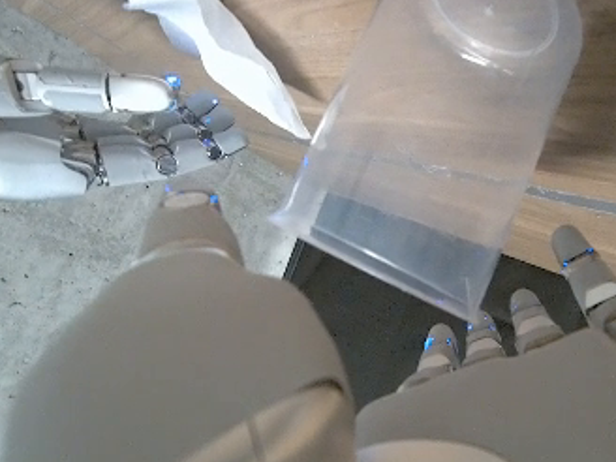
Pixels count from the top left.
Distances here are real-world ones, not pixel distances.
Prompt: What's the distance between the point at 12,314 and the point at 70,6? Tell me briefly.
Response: It comes to 52.9 centimetres.

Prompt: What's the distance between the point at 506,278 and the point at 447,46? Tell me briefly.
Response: It comes to 49.9 centimetres.

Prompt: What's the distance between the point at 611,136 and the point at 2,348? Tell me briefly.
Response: It comes to 96.6 centimetres.

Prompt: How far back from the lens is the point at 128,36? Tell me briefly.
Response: Somewhere near 52.2 centimetres.

